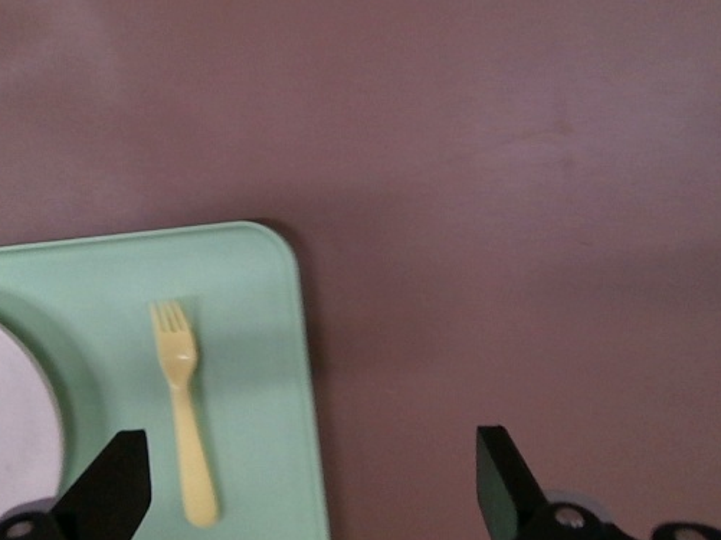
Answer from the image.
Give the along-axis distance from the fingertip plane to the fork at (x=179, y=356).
20.4 centimeters

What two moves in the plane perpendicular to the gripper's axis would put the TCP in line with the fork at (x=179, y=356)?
left by 10.2 centimeters / down by 4.7 centimeters

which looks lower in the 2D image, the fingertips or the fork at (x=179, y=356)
the fingertips

